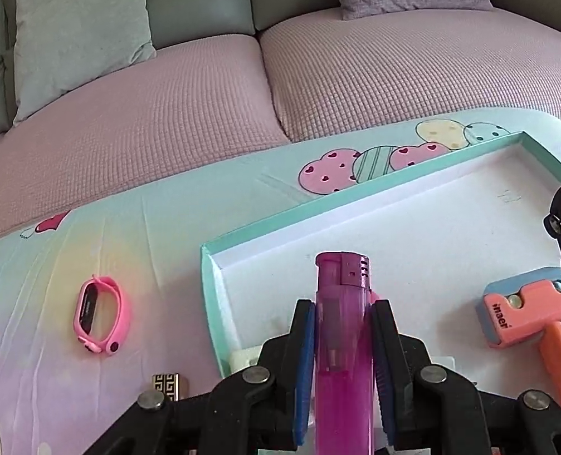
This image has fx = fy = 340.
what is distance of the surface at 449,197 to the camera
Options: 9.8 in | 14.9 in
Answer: 9.8 in
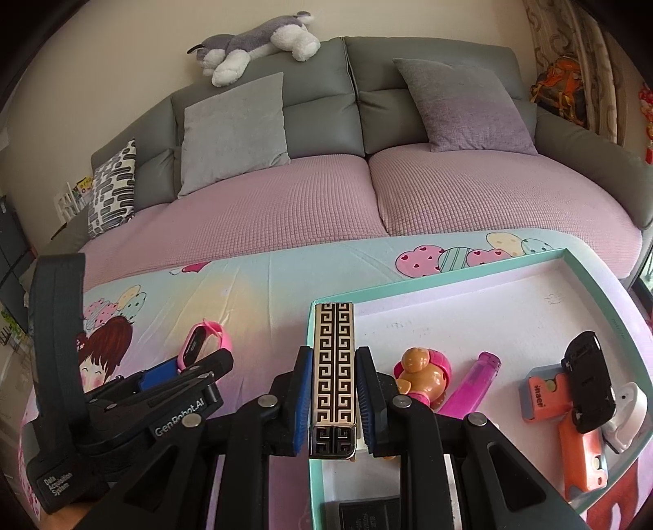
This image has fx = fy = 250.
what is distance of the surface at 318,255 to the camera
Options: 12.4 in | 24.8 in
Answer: 12.4 in
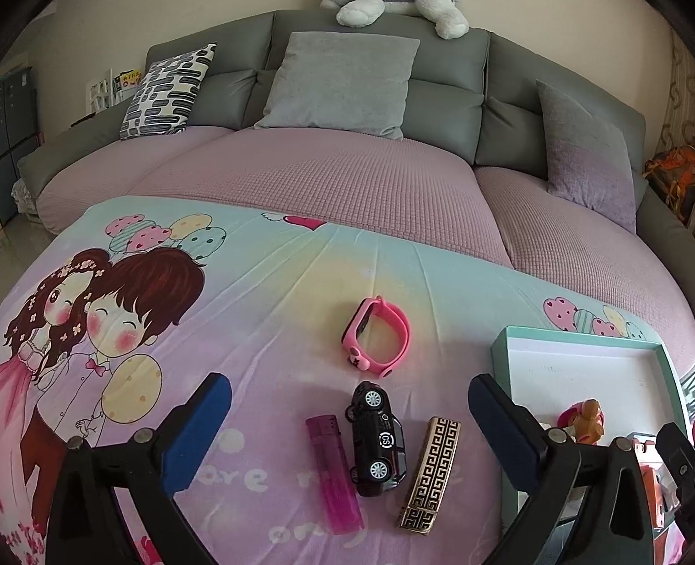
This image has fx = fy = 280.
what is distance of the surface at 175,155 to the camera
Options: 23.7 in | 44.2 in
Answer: 23.7 in
